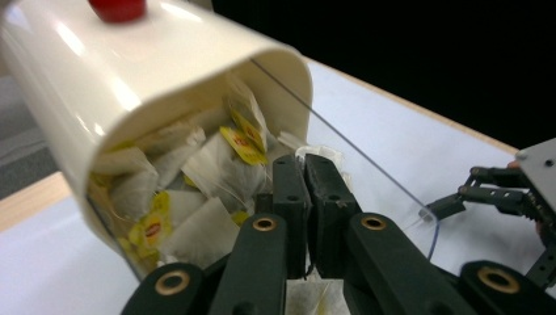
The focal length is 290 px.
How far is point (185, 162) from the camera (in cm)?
16.9
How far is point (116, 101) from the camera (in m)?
0.098
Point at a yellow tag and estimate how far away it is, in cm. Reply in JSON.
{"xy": [253, 158], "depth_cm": 17.7}
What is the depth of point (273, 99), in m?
0.187
